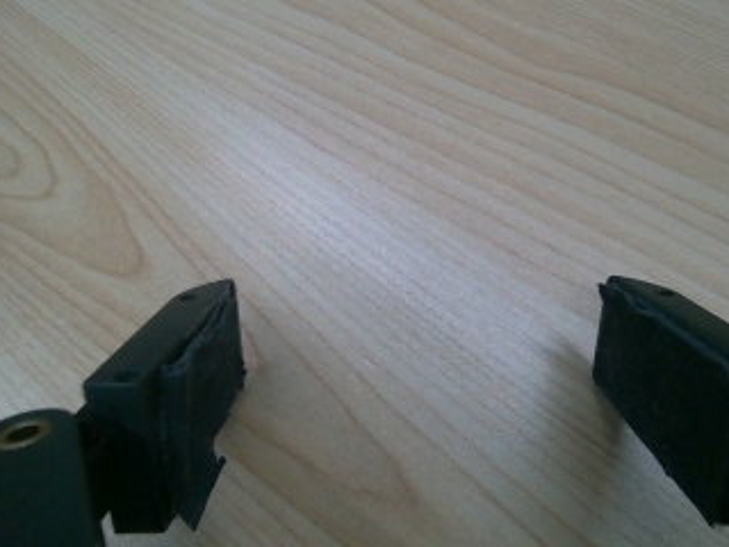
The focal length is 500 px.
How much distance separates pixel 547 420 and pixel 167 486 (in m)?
0.078

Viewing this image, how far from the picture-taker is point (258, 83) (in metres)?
0.157

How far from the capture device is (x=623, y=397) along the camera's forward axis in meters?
0.084

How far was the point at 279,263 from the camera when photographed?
127 millimetres

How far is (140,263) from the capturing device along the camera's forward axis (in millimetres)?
127

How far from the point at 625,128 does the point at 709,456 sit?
0.365 ft

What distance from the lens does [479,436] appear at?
106 millimetres

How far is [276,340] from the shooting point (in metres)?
0.117

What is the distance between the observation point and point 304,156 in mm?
143

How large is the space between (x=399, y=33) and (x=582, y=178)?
0.079m

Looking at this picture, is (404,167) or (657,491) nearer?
(657,491)

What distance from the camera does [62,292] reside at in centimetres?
12.3

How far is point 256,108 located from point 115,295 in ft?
0.227

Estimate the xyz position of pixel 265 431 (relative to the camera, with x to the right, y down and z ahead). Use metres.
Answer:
(-0.021, 0.034, 0.107)

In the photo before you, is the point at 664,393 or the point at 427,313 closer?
the point at 664,393

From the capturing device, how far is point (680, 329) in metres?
0.071

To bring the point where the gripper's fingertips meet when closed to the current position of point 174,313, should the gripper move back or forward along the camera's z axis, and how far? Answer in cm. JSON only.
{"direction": "back", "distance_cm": 3.3}

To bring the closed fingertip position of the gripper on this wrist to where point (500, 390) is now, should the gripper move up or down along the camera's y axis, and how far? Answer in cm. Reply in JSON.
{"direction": "down", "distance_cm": 2.0}

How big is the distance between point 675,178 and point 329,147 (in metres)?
0.099

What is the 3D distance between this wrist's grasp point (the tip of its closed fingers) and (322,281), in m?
0.026

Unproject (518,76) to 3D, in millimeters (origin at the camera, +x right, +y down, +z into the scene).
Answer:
(49, -63, 156)

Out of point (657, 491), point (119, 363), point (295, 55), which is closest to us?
point (119, 363)

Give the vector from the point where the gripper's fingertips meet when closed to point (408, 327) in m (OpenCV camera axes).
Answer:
(-0.001, 0.006, 0.006)

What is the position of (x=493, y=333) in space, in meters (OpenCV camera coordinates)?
(0.031, 0.014, 0.117)

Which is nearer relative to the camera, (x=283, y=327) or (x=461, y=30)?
(x=283, y=327)

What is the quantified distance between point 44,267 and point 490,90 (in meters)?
0.136

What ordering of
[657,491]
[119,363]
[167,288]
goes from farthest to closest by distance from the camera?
[167,288] → [657,491] → [119,363]
